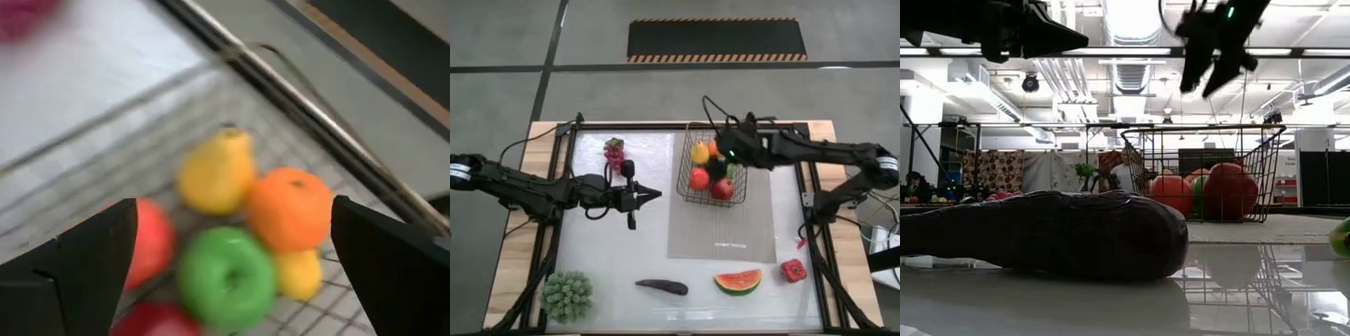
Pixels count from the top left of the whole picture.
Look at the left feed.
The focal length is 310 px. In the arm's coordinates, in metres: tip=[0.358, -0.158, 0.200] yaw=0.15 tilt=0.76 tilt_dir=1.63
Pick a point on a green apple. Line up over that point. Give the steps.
Green apple: at (225, 272)
Spot straight below the gripper: (207, 257)
Offset right in the image ≈ 0.013 m
Offset up in the image ≈ -0.010 m
Image right, in the arm's axes = (cos(yaw), sin(yaw)) = (cos(0.15), sin(0.15)) = (0.989, 0.149)
Image up, in the arm's axes = (-sin(yaw), cos(yaw)) = (-0.149, 0.989)
Move = offset right × image right + offset up × image up = 0.013 × (0.989, 0.149) + (-0.010) × (-0.149, 0.989) = (0.014, -0.008) m
Target = tip + move = (0.358, -0.158) + (0.014, -0.008) = (0.372, -0.166) m
Length of the move = √(0.014² + (-0.008)²) = 0.016 m
Lined up before the move (within 0.02 m)? 0.016 < 0.02, so yes
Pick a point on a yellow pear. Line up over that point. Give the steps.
Yellow pear: at (218, 170)
Spot straight below the gripper: (207, 257)
Offset right in the image ≈ 0.007 m
Offset up in the image ≈ 0.070 m
Image right, in the arm's axes = (cos(yaw), sin(yaw)) = (cos(0.15), sin(0.15)) = (0.989, 0.149)
Image up, in the arm's axes = (-sin(yaw), cos(yaw)) = (-0.149, 0.989)
Move = offset right × image right + offset up × image up = 0.007 × (0.989, 0.149) + 0.070 × (-0.149, 0.989) = (-0.004, 0.070) m
Target = tip + move = (0.358, -0.158) + (-0.004, 0.070) = (0.354, -0.088) m
Length of the move = √((-0.004)² + 0.070²) = 0.070 m
Lined up before the move (within 0.02 m)? 0.070 ≥ 0.02, so no
